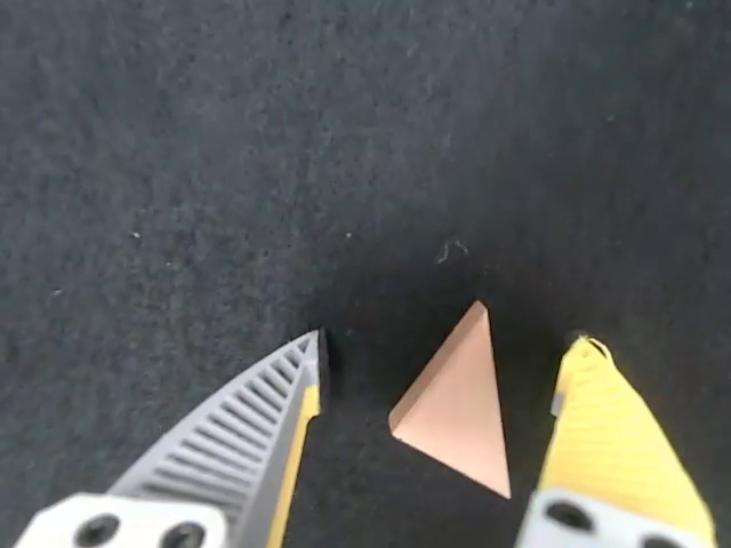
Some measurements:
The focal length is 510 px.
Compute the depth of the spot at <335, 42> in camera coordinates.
About 12.9 centimetres
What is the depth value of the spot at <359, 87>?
About 13.1 centimetres
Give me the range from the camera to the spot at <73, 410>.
About 14.9 centimetres
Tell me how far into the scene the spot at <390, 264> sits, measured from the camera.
About 13.9 centimetres
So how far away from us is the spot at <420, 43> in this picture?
About 12.9 centimetres
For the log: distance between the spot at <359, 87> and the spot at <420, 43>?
About 1.8 centimetres
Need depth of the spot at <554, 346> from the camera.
About 14.3 centimetres
